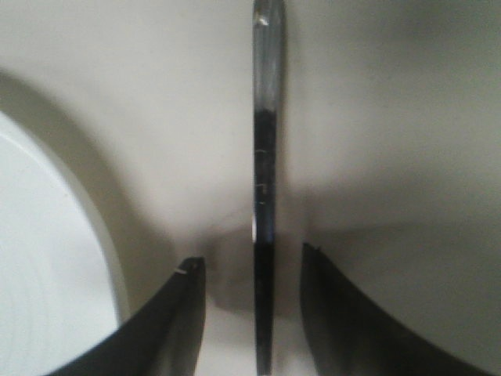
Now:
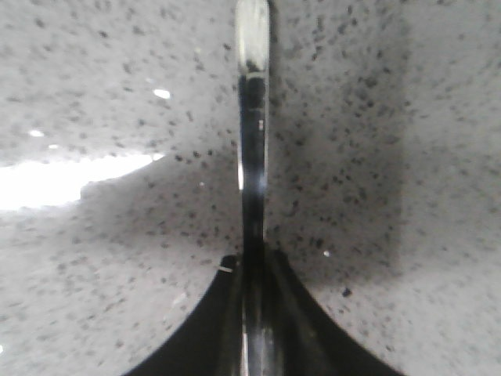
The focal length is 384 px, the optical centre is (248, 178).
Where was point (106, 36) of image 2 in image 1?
out of view
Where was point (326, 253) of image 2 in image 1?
out of view
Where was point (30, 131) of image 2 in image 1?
out of view
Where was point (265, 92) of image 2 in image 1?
moved
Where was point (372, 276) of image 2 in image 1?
out of view
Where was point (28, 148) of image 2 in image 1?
out of view
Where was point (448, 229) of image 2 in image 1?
out of view
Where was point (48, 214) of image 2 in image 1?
out of view
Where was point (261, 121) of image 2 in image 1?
moved
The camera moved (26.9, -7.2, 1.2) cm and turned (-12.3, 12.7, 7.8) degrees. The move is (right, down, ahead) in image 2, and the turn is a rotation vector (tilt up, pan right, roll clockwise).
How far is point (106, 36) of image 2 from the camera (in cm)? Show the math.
Same point in image 1: out of view, so can't triangulate
Depth by eye ≈ 10.5 cm
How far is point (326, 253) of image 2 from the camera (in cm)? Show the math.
Same point in image 1: out of view, so can't triangulate
Depth by eye ≈ 13.0 cm
